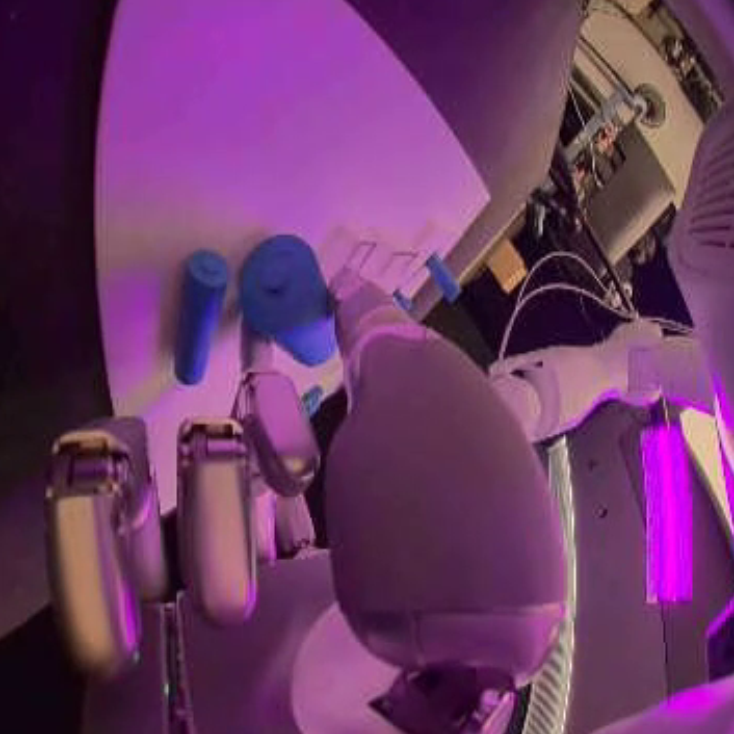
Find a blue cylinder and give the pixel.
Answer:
(202,317)
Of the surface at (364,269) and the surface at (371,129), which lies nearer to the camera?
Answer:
The surface at (371,129).
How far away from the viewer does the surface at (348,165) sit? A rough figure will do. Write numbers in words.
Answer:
One hundred ten millimetres.
